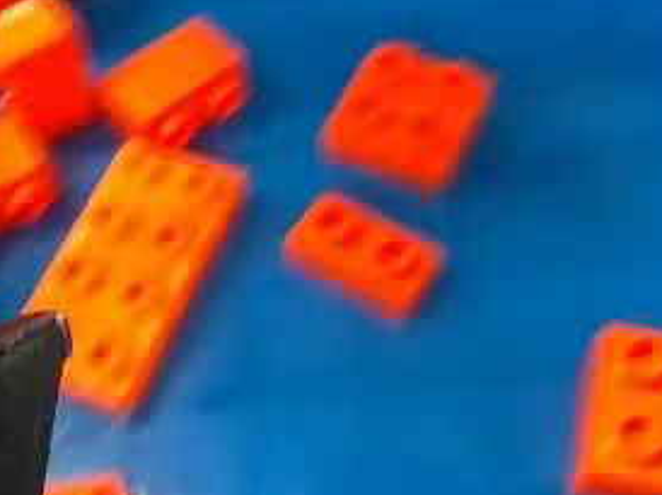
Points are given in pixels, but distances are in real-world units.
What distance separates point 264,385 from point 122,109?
0.079 meters

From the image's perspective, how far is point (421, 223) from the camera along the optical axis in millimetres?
232

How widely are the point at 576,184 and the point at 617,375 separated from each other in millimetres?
62

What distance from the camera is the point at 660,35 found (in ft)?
0.867

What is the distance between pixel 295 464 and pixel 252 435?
0.011m

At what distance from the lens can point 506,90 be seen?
255 mm

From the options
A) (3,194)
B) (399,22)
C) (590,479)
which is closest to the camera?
(590,479)

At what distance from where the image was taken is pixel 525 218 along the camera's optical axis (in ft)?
0.765

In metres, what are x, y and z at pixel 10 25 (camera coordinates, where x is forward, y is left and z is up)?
(0.228, 0.078, 0.054)

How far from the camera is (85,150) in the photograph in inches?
9.63

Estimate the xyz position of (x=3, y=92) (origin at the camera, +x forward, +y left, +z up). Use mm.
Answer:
(232, 81, 38)

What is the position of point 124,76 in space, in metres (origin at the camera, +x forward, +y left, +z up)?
(0.240, 0.052, 0.043)

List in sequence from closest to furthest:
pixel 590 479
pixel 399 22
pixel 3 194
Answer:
pixel 590 479, pixel 3 194, pixel 399 22

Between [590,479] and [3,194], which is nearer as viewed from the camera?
[590,479]

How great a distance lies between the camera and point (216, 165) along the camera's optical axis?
23.1 centimetres

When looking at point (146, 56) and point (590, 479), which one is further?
point (146, 56)

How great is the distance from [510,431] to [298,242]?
0.062 m

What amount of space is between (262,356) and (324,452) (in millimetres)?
27

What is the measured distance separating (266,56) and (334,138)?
3.9 centimetres

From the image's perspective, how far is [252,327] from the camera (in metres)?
0.218

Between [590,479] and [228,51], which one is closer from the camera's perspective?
[590,479]

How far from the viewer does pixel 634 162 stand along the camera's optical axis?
24.2cm

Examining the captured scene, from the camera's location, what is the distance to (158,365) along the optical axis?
0.212 meters
